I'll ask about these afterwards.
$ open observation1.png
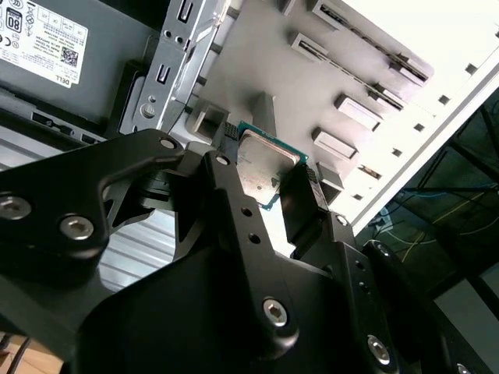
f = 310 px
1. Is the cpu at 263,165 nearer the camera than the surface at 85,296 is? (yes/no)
no
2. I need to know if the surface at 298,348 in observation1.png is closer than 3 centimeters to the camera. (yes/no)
no
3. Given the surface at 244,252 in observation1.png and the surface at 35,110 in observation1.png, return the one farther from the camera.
the surface at 35,110 in observation1.png
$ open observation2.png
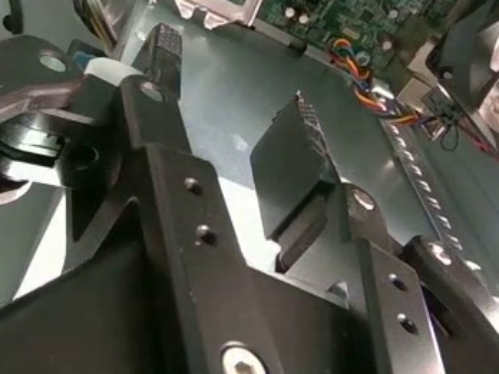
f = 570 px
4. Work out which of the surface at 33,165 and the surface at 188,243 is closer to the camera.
the surface at 188,243
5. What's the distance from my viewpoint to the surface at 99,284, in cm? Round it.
about 7 centimeters
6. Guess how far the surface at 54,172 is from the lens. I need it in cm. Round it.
about 11 centimeters
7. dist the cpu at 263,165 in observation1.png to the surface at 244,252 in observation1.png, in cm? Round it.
about 8 centimeters
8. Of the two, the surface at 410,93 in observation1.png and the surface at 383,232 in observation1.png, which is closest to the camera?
the surface at 410,93 in observation1.png
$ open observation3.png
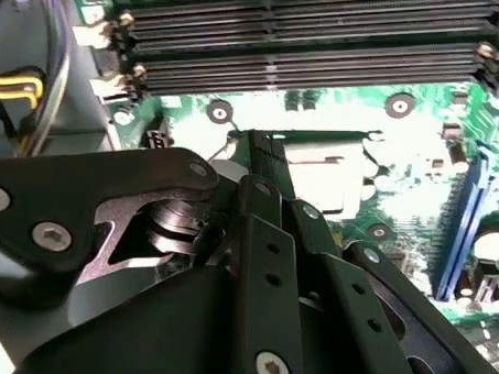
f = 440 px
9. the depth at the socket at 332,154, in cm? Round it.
about 19 centimeters
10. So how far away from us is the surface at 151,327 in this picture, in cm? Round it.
about 7 centimeters
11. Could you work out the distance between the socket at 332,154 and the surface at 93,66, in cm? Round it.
about 11 centimeters
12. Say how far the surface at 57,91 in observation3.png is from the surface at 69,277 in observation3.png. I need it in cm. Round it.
about 13 centimeters
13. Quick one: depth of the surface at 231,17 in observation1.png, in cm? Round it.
about 32 centimeters
